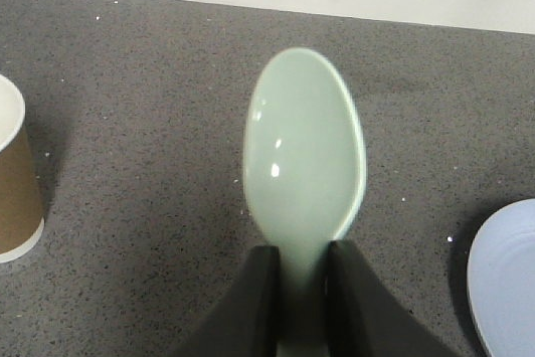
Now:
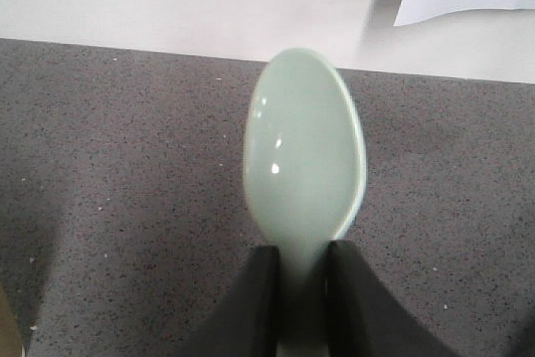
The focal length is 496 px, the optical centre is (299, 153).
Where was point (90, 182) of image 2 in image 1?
[95, 98]
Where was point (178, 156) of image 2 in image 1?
[172, 80]
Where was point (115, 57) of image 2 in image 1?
[115, 0]
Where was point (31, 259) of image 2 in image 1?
[47, 154]
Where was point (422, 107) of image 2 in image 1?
[392, 47]
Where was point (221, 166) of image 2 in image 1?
[211, 89]
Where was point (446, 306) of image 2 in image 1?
[404, 199]
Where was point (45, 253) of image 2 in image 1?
[59, 150]
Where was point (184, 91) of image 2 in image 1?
[177, 28]
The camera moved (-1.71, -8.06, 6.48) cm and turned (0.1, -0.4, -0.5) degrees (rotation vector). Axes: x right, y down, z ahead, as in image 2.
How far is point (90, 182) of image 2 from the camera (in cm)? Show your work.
In image 1: (95, 98)
Lens distortion: small
Without the rotation = (95, 98) rotated by (-0.1, 0.4, 0.5) degrees = (100, 97)
Parallax in y = 97 - 182 = -85 px
Pixels from centre = 97 - 153 = -56 px
Depth = (focal length * move down - pixels from centre * move ahead) / parallax = (496 * (-8.06) - (-56) * 6.48) / (-85) = (-3997.76 - (-362.88)) / (-85) = -3634.88 / (-85) = 42.8 cm
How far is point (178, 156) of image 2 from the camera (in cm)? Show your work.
In image 1: (172, 80)
Lens distortion: small
Without the rotation = (172, 80) rotated by (-0.1, 0.4, 0.5) degrees = (176, 80)
Parallax in y = 80 - 156 = -76 px
Pixels from centre = 80 - 153 = -73 px
Depth = (focal length * move down - pixels from centre * move ahead) / parallax = (496 * (-8.06) - (-73) * 6.48) / (-76) = (-3997.76 - (-473.04)) / (-76) = -3524.72 / (-76) = 46.4 cm
